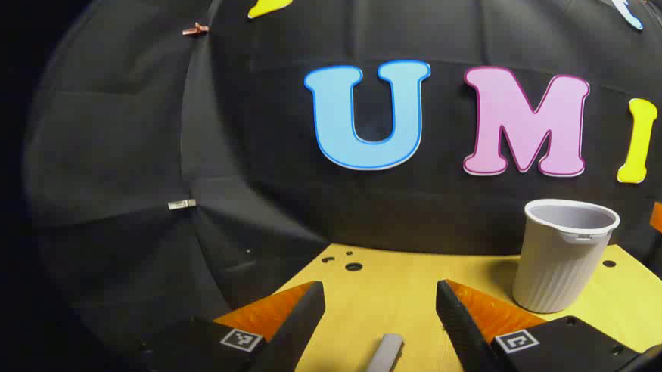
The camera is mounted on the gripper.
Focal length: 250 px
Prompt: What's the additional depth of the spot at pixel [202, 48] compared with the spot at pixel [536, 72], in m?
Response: 0.242 m

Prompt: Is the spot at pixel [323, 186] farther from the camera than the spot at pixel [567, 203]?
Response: Yep

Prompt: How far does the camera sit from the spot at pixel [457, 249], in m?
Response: 0.604 m

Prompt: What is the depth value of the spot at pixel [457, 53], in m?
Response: 0.420 m

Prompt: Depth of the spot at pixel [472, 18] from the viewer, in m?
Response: 0.366 m

